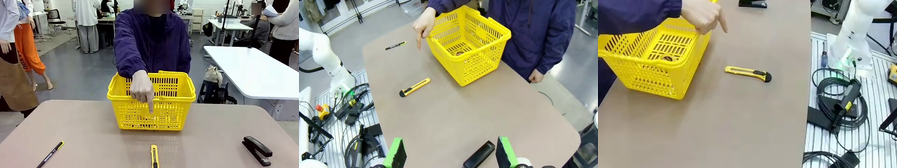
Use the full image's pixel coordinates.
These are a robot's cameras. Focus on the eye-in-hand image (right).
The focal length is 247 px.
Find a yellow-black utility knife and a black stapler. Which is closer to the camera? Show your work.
Yellow-black utility knife: at (747, 72), depth: about 74.5 cm
Black stapler: at (753, 0), depth: about 92.9 cm
Comparison: 74.5 < 92.9
Closer to the camera: yellow-black utility knife
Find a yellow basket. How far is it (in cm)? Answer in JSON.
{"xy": [659, 40], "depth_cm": 82.8}
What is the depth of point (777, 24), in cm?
89.5
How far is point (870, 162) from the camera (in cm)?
74.3
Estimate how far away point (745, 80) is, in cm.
74.1
